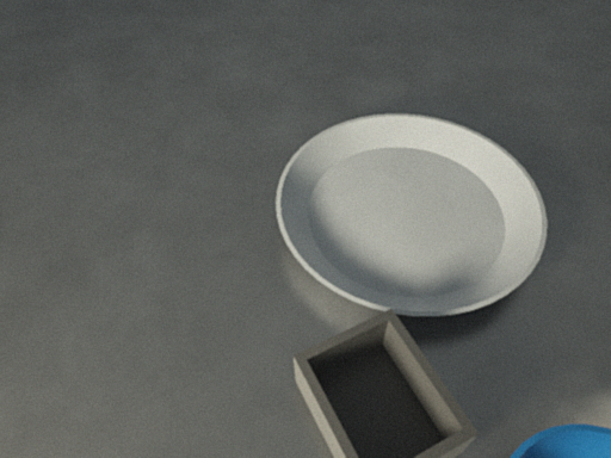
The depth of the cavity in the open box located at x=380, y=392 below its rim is 0.03 meters.
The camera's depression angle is 52°.
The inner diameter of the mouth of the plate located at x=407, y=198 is 0.18 meters.
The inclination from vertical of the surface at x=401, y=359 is 1°.
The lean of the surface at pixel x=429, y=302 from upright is 51°.
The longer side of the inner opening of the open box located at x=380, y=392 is 0.06 meters.
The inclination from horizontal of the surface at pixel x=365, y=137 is 39°.
